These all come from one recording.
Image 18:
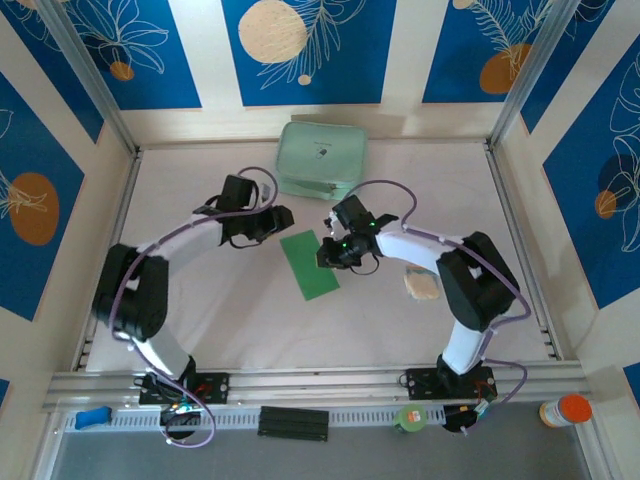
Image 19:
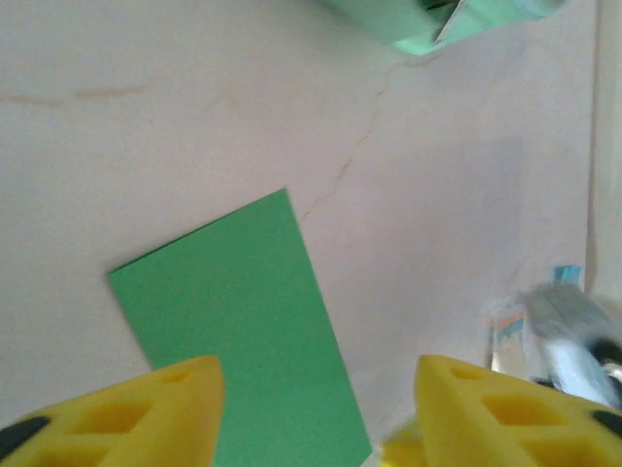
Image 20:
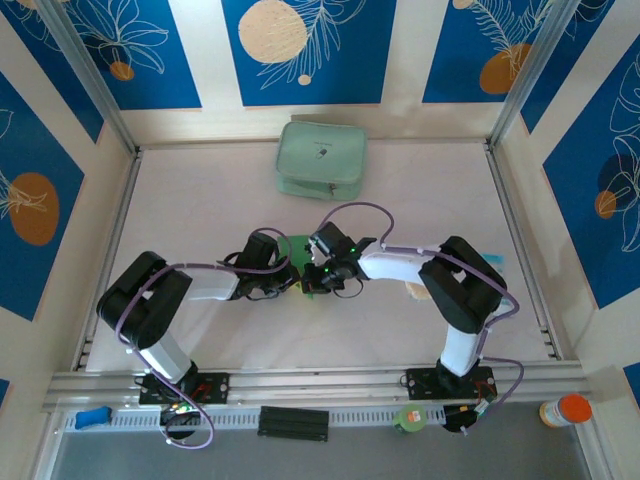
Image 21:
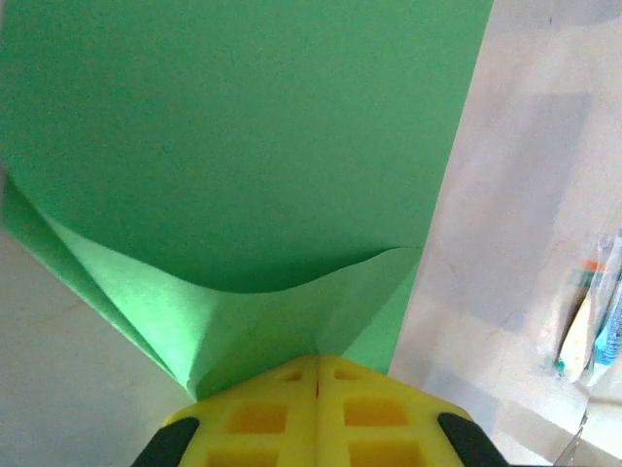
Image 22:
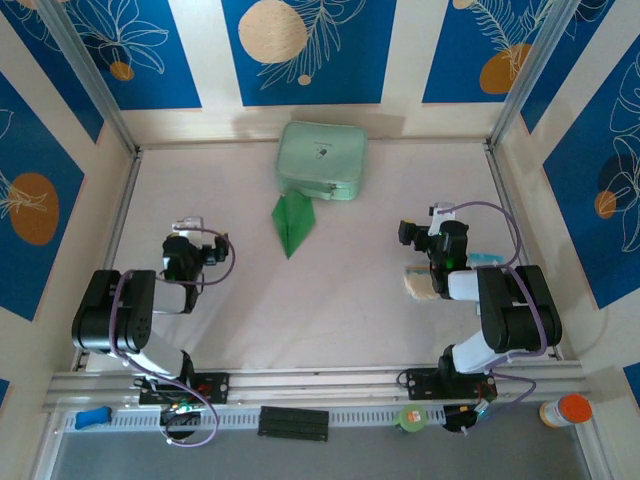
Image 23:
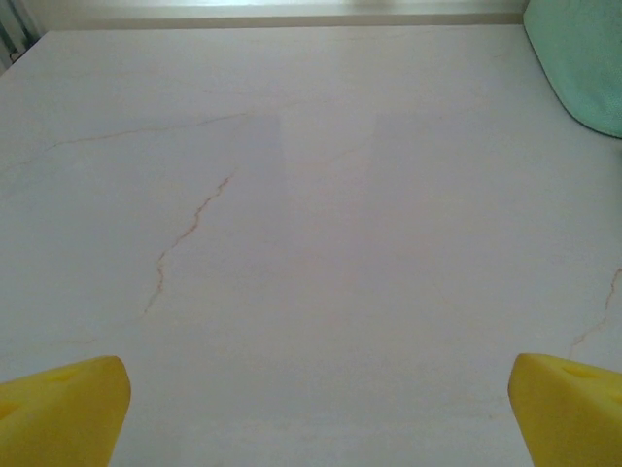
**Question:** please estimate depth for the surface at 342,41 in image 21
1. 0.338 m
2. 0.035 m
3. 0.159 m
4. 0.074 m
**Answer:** 4. 0.074 m

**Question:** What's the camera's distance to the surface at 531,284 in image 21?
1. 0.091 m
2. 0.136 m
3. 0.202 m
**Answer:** 3. 0.202 m

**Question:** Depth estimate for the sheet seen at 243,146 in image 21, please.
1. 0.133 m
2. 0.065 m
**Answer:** 2. 0.065 m

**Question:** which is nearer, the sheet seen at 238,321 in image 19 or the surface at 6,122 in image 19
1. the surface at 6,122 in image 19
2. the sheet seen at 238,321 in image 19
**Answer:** 1. the surface at 6,122 in image 19

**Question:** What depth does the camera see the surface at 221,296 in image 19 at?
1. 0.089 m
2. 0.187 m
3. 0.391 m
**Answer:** 2. 0.187 m

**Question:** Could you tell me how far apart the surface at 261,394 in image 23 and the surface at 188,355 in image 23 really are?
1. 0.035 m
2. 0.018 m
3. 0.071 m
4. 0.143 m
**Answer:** 1. 0.035 m

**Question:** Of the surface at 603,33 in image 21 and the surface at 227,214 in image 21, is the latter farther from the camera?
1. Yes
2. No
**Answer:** 2. No

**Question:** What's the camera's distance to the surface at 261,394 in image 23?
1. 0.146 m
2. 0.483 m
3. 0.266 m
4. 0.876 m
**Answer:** 1. 0.146 m

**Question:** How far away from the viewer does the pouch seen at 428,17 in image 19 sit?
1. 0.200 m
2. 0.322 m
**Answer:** 1. 0.200 m

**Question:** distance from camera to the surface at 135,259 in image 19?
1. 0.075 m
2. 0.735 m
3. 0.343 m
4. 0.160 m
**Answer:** 4. 0.160 m

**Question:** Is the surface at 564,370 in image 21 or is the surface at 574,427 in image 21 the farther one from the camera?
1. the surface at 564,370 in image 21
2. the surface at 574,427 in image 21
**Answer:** 2. the surface at 574,427 in image 21

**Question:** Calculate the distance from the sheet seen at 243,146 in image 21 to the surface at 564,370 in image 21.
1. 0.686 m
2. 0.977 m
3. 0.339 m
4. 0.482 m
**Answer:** 3. 0.339 m

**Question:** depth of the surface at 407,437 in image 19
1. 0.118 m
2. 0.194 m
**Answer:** 2. 0.194 m

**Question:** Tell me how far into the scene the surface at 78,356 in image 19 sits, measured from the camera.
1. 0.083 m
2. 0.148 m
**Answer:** 2. 0.148 m

